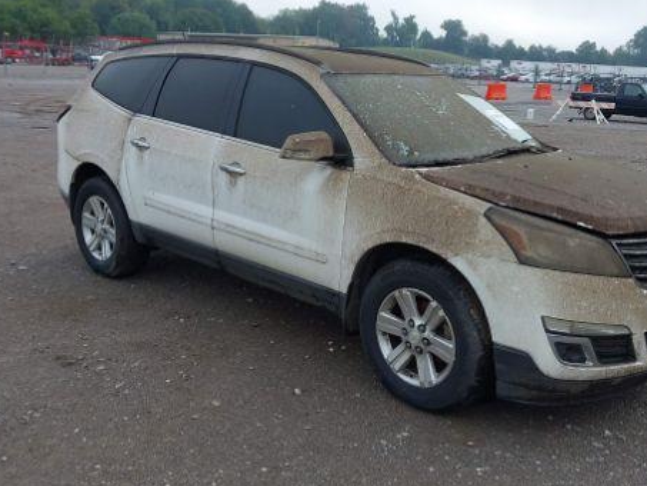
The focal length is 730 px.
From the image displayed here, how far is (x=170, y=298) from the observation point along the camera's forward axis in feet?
17.4

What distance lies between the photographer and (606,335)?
318cm

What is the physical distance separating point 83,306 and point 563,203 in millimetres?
3364

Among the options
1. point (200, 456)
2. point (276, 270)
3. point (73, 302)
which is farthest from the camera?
point (73, 302)

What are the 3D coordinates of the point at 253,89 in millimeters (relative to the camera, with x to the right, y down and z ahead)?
(-430, -949, 4492)

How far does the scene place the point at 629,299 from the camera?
3202 millimetres

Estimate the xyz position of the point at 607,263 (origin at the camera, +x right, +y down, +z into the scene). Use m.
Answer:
(1.28, 0.09, 3.20)

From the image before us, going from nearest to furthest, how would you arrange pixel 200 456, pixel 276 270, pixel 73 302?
pixel 200 456, pixel 276 270, pixel 73 302

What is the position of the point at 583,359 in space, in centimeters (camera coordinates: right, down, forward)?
(115, 52, 318)

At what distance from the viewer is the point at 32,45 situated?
2765 inches

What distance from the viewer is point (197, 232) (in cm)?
472

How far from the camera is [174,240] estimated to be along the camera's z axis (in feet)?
16.3

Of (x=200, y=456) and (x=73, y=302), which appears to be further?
(x=73, y=302)

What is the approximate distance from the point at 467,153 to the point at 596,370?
1.43 metres

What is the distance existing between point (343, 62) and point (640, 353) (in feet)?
7.90

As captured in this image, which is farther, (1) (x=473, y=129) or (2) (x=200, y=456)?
(1) (x=473, y=129)

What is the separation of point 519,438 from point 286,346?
5.18ft

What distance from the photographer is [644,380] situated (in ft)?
11.2

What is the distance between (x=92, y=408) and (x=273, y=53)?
7.52ft

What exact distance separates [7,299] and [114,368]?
1.56 m

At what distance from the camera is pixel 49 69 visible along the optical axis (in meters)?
56.3

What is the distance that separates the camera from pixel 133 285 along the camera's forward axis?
5.57 metres

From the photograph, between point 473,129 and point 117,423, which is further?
point 473,129
